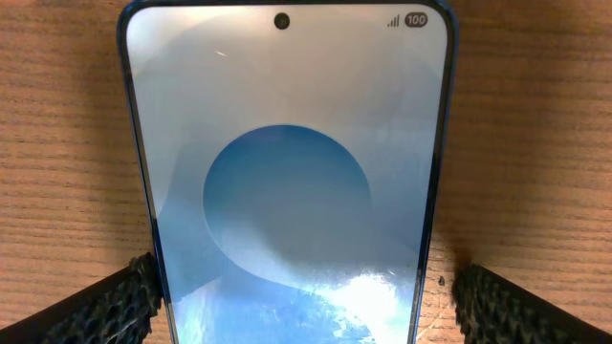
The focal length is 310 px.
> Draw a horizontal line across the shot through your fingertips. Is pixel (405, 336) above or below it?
below
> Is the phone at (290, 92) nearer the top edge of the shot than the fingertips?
yes
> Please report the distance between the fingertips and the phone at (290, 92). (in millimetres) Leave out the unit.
58
